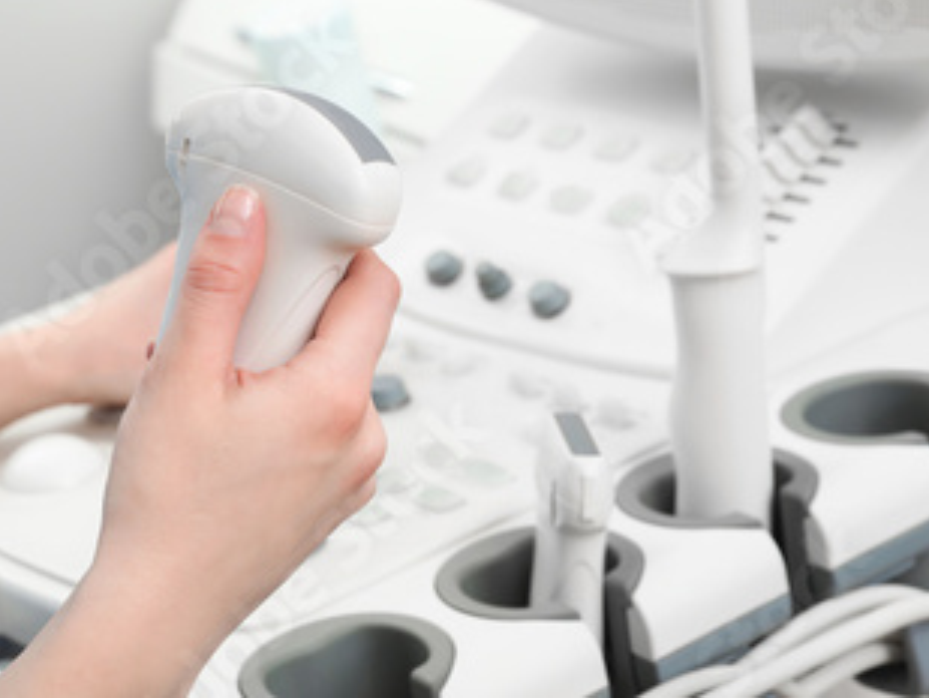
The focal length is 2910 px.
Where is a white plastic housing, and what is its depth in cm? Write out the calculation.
Pixel: (296, 197)
Endpoints: (266, 88), (302, 347)
Span in the image = sqrt((302 - 266)^2 + (347 - 88)^2) = 261 px
Actual span: about 8.1 cm
Depth = focal length * actual span / span in the image = 2910 * 8.1 / 261 = 90.3 cm
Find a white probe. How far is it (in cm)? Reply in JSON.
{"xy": [732, 185], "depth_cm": 101.2}
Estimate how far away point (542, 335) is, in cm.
119.1
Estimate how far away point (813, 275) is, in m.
1.156
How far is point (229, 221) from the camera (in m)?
0.903
